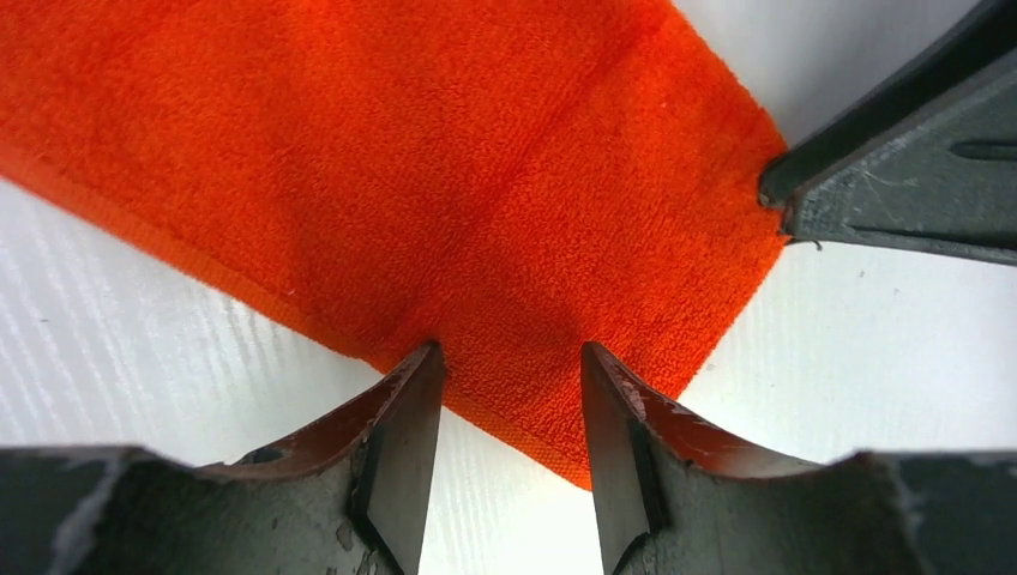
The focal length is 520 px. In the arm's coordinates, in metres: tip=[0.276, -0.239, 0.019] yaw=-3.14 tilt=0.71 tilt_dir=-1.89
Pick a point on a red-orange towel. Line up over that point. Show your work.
Red-orange towel: at (450, 170)
Where the gripper would land: (509, 353)
Gap right in the picture ≈ -0.016 m
Gap up in the picture ≈ 0.052 m
Picture right, in the arm's axes = (cos(yaw), sin(yaw)) = (cos(-3.14), sin(-3.14)) = (-1.000, -0.002)
Picture up, in the arm's axes = (-sin(yaw), cos(yaw)) = (0.002, -1.000)
Move = gap right × picture right + gap up × picture up = -0.016 × (-1.000, -0.002) + 0.052 × (0.002, -1.000) = (0.016, -0.052) m
Goal = tip + move = (0.276, -0.239) + (0.016, -0.052) = (0.292, -0.291) m
Distance to move = √(0.016² + (-0.052)²) = 0.054 m
Lined up before the move (within 0.02 m)? 0.054 ≥ 0.02, so no
